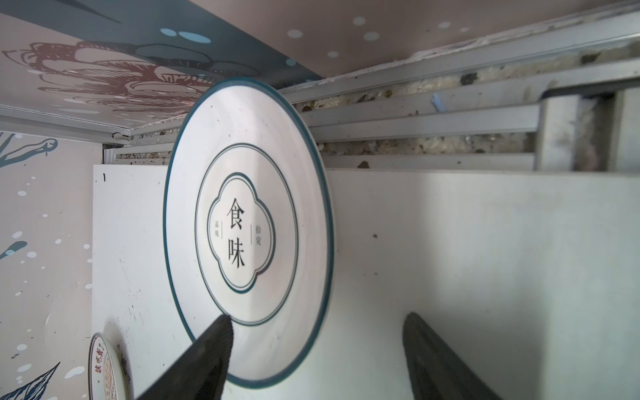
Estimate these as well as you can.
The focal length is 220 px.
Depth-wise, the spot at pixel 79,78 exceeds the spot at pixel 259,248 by 4.7 cm.
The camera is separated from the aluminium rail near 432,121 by 11.1 cm.
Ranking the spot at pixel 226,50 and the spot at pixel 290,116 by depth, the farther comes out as the spot at pixel 226,50.
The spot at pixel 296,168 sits 11.8 cm from the camera.
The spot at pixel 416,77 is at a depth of 12.6 cm.
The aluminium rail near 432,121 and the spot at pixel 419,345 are 9.2 cm apart.
